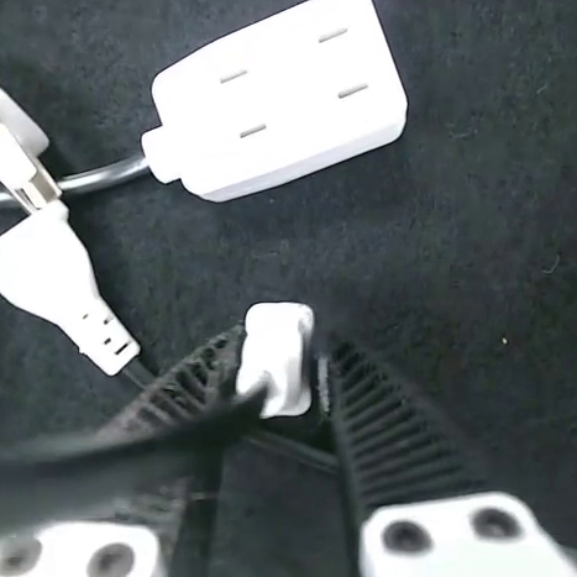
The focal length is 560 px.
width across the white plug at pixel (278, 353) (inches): 0.6
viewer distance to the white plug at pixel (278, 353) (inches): 4.9
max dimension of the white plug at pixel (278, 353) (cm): 2.5
